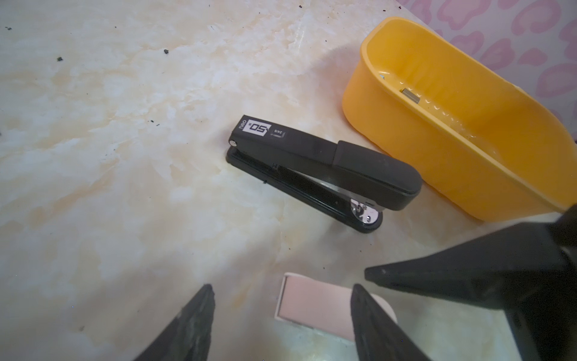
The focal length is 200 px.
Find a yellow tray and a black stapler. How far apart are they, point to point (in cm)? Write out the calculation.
Yellow tray: pixel (406, 149), depth ≈ 20.9 cm
Black stapler: pixel (322, 169), depth ≈ 14.9 cm
Gap in the image plane ≈ 10.2 cm
Depth gap = 20.9 - 14.9 = 6.0 cm
Straight-line distance = √(gap in the image plane² + depth gap²) = √(10.2² + 6.0²) = 11.8 cm
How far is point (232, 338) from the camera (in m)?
0.129
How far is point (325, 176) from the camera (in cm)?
15.4
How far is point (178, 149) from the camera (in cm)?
17.6
